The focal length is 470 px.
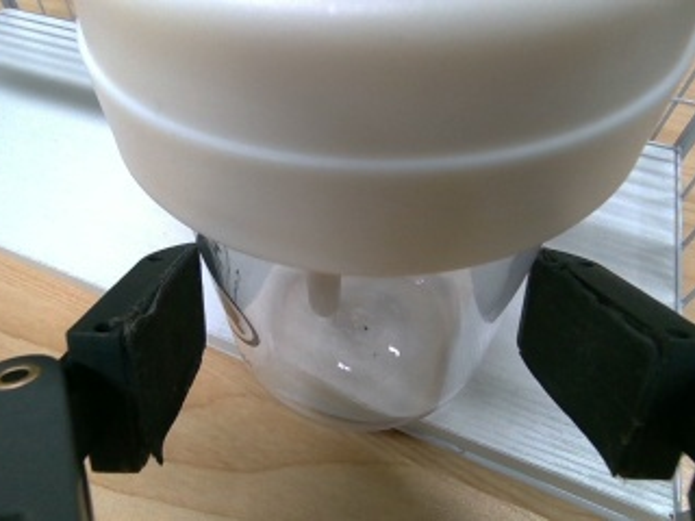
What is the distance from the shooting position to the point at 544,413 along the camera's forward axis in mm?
133

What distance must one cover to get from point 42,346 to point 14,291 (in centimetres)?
3.2

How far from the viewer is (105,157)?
20.1cm

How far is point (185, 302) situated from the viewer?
0.087 meters

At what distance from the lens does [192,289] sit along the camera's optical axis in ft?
0.300

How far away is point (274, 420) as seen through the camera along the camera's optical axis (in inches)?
5.82

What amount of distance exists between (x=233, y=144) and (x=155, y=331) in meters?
0.039

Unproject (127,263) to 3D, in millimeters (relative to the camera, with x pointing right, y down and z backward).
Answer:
(-79, 1, -165)

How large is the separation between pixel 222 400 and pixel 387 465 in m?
0.056

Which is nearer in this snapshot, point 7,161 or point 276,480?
point 276,480

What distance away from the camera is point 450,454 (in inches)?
5.59

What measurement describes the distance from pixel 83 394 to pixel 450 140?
0.202 ft

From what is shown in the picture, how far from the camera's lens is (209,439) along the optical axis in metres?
0.144

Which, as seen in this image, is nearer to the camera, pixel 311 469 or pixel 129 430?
pixel 129 430

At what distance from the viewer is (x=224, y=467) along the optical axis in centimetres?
13.9

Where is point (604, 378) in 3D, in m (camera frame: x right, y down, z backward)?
(0.042, 0.019, -0.078)

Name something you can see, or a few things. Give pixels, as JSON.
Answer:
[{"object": "clear jar", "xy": [363, 346]}]

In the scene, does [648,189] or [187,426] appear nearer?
[187,426]
